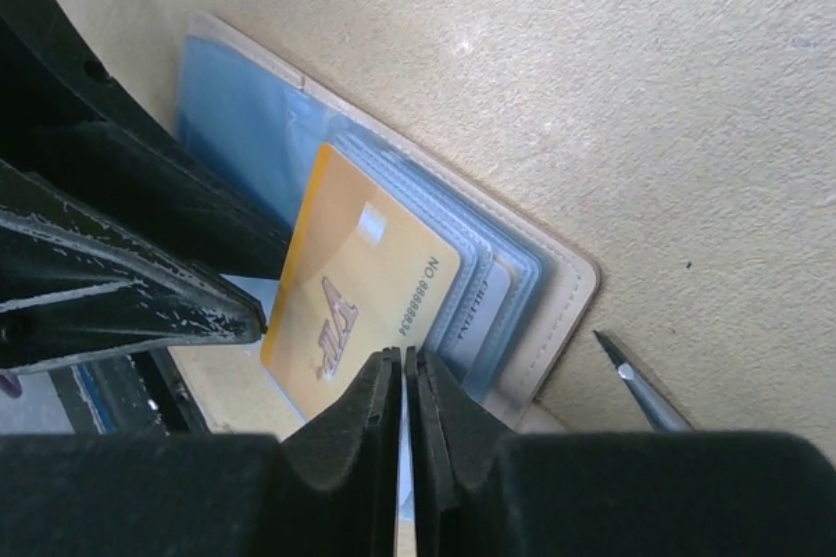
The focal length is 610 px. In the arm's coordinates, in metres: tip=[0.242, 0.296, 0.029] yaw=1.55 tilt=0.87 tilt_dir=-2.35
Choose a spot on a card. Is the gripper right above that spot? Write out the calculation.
Card: pixel (371, 265)
Where the gripper would land: (417, 333)
Gap right in the picture: about -0.016 m
Gap up in the picture: about 0.015 m
Picture right, in the arm's axes = (cos(yaw), sin(yaw)) = (cos(1.55), sin(1.55)) = (0.021, 1.000)
Picture up, in the arm's axes = (-sin(yaw), cos(yaw)) = (-1.000, 0.021)
Move = gap right * picture right + gap up * picture up = -0.016 * (0.021, 1.000) + 0.015 * (-1.000, 0.021) = (-0.015, -0.016) m
Goal = tip + move = (0.242, 0.296) + (-0.015, -0.016) = (0.227, 0.280) m
Length of the move = sqrt((-0.015)^2 + (-0.016)^2) = 0.022 m
Lined up (within 0.02 m)? 0.022 >= 0.02, so no
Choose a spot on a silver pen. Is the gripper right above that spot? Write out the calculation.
Silver pen: pixel (661, 414)
Where the gripper would land: (417, 333)
Gap right in the picture: about 0.058 m
Gap up in the picture: about -0.004 m
Picture right, in the arm's axes = (cos(yaw), sin(yaw)) = (cos(1.55), sin(1.55)) = (0.021, 1.000)
Picture up, in the arm's axes = (-sin(yaw), cos(yaw)) = (-1.000, 0.021)
Move = gap right * picture right + gap up * picture up = 0.058 * (0.021, 1.000) + (-0.004) * (-1.000, 0.021) = (0.005, 0.058) m
Goal = tip + move = (0.242, 0.296) + (0.005, 0.058) = (0.247, 0.354) m
Length of the move = sqrt(0.005^2 + 0.058^2) = 0.058 m
Lined up (within 0.02 m)? 0.058 >= 0.02, so no
